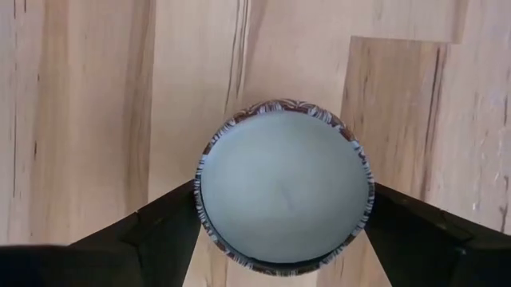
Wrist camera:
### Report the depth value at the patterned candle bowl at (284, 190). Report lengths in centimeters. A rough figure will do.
approx. 9 cm

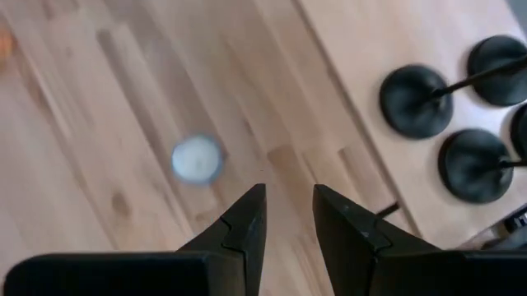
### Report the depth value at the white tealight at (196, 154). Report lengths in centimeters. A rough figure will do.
approx. 33 cm

